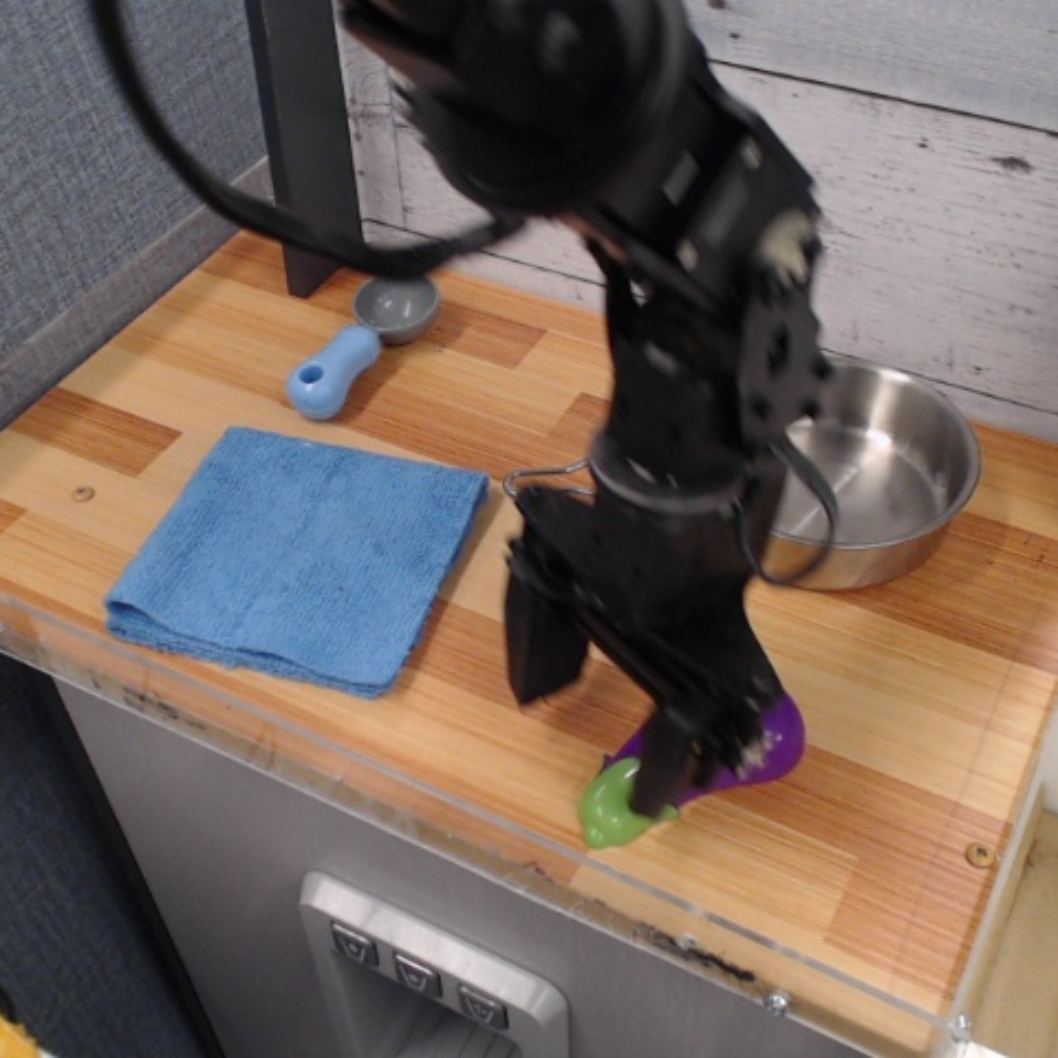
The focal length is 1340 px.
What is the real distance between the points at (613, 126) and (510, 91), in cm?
2.1
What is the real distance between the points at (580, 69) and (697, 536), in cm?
15.5
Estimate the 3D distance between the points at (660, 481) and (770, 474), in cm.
3.7
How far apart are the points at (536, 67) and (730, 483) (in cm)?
14.8
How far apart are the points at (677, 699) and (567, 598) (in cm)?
4.9
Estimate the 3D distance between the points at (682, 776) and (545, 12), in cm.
21.8
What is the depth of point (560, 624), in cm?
40.6
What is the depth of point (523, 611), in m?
0.392
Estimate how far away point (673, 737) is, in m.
0.353
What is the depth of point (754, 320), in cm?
28.6
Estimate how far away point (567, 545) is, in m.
0.374
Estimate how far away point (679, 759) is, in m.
0.354
